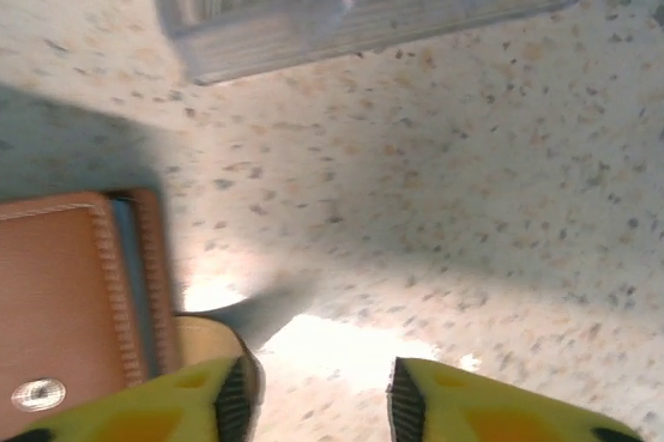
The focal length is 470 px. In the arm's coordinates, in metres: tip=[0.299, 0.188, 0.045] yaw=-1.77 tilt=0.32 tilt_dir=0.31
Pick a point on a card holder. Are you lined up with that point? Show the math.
Card holder: pixel (28, 297)
Going straight down, the gripper lands at: (339, 305)
Offset right in the picture ≈ -0.079 m
Offset up in the picture ≈ 0.007 m
Picture right, in the arm's axes = (cos(yaw), sin(yaw)) = (cos(-1.77), sin(-1.77)) = (-0.198, -0.980)
Picture up, in the arm's axes = (-sin(yaw), cos(yaw)) = (0.980, -0.198)
Move = offset right × picture right + offset up × picture up = -0.079 × (-0.198, -0.980) + 0.007 × (0.980, -0.198) = (0.023, 0.076) m
New position = tip + move = (0.299, 0.188) + (0.023, 0.076) = (0.322, 0.264) m
Length of the move = √(0.023² + 0.076²) = 0.079 m
Lined up (within 0.02 m)? 0.079 ≥ 0.02, so no
